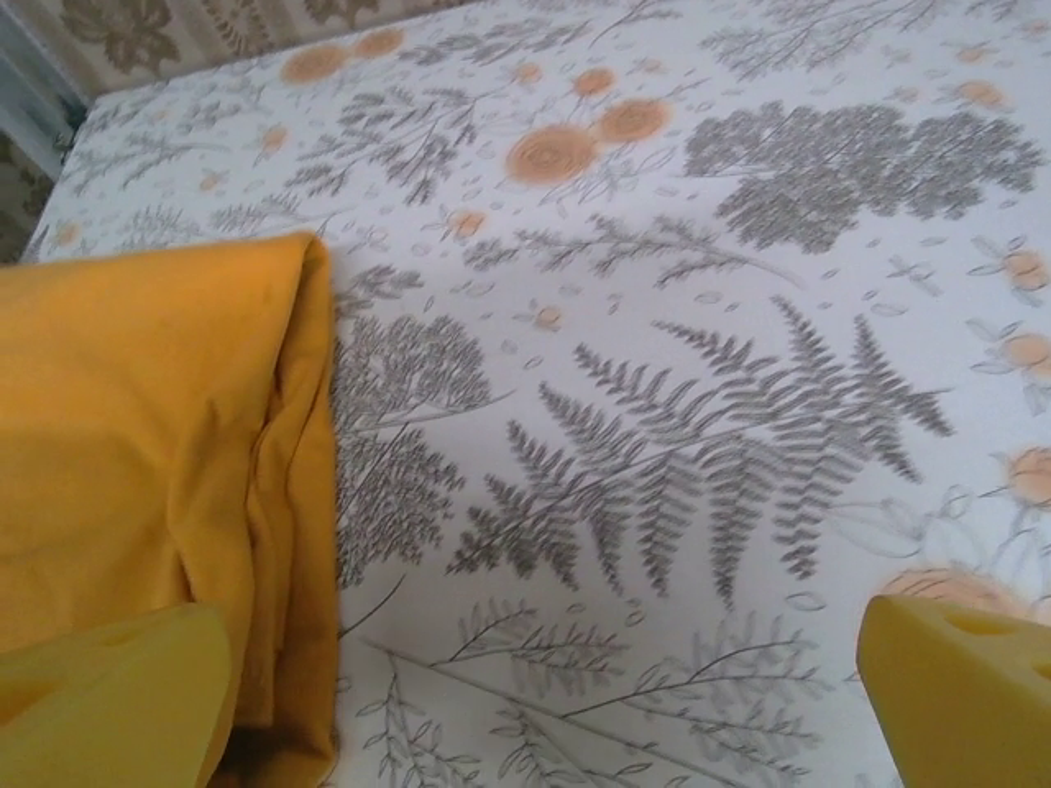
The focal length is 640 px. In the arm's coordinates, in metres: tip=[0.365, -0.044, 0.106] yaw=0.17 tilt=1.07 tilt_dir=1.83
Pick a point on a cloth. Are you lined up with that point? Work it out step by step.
Cloth: pixel (115, 417)
Spot straight below the gripper: (601, 720)
Error right in the image: about -0.155 m
Error up in the image: about 0.092 m
Image right, in the arm's axes = (cos(yaw), sin(yaw)) = (cos(0.17), sin(0.17)) = (0.986, 0.169)
Image up, in the arm's axes = (-sin(yaw), cos(yaw)) = (-0.169, 0.986)
Move = error right * image right + error up * image up = -0.155 * (0.986, 0.169) + 0.092 * (-0.169, 0.986) = (-0.168, 0.065) m
Target = tip + move = (0.365, -0.044) + (-0.168, 0.065) = (0.197, 0.021) m
Distance to move = sqrt((-0.168)^2 + 0.065^2) = 0.180 m
Lined up (within 0.02 m)? 0.180 >= 0.02, so no
